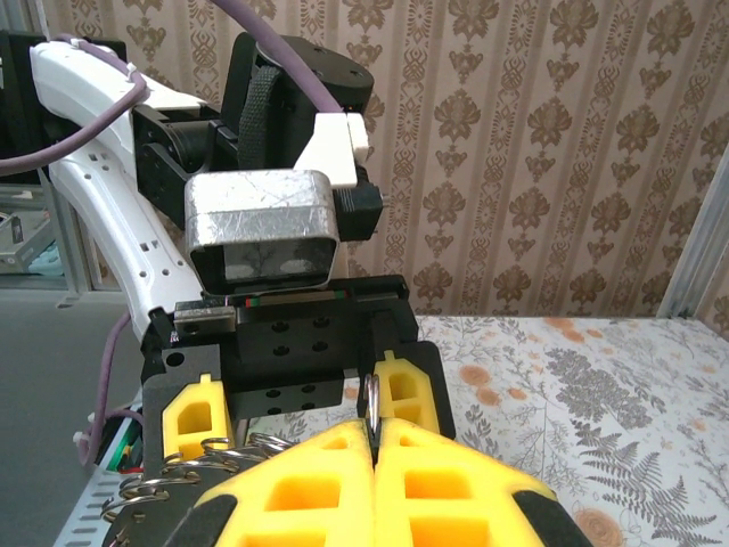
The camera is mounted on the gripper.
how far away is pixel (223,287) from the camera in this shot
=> Around 5.6 in.
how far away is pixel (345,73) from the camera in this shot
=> Around 8.1 in.
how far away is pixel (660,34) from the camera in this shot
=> Around 24.3 in.
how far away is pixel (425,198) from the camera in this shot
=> Around 27.5 in.
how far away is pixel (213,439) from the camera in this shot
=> Around 5.5 in.
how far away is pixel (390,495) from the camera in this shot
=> Around 2.5 in.
